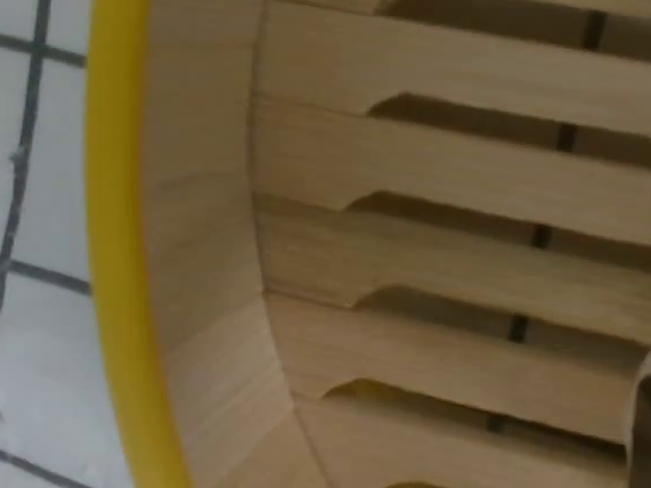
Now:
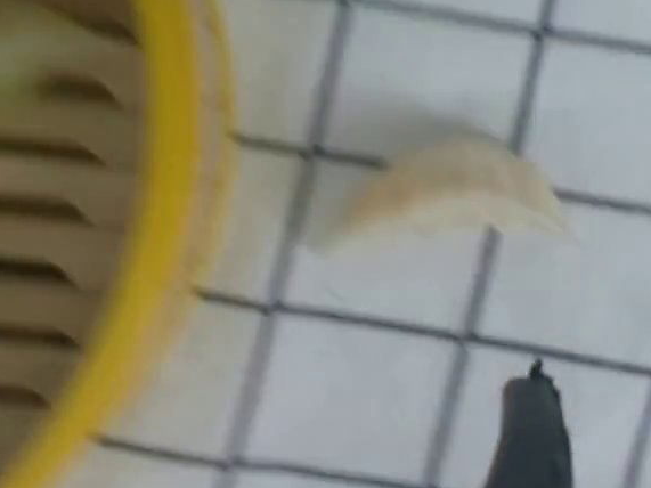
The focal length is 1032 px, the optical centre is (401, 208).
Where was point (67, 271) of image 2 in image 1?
out of view
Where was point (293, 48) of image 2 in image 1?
out of view
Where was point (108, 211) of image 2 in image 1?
out of view
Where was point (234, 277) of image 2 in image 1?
out of view
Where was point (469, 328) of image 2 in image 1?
out of view
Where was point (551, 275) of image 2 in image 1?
out of view
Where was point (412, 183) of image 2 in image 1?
out of view
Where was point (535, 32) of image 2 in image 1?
out of view
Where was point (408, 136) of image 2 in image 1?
out of view
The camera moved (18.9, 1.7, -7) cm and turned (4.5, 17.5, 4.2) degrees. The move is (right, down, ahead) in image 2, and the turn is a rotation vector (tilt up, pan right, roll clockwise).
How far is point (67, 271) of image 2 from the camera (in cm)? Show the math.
Match in image 1: out of view, so can't triangulate
Depth by eye: about 21.2 cm
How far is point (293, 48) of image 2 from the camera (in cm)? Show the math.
Match in image 1: out of view, so can't triangulate
Depth by eye: about 24.4 cm
